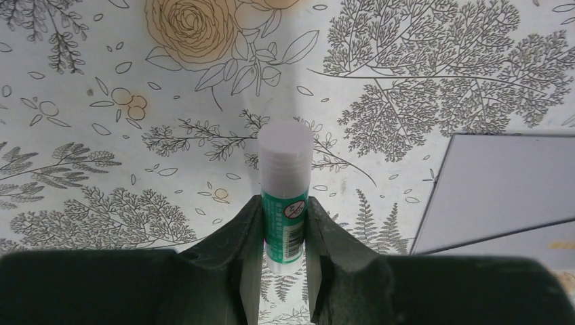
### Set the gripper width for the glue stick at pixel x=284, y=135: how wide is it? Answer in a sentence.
The breadth of the glue stick at pixel x=284, y=135 is about 1.8 centimeters.

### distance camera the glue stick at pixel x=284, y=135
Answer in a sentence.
Looking through the camera, the glue stick at pixel x=284, y=135 is about 10.0 centimeters away.

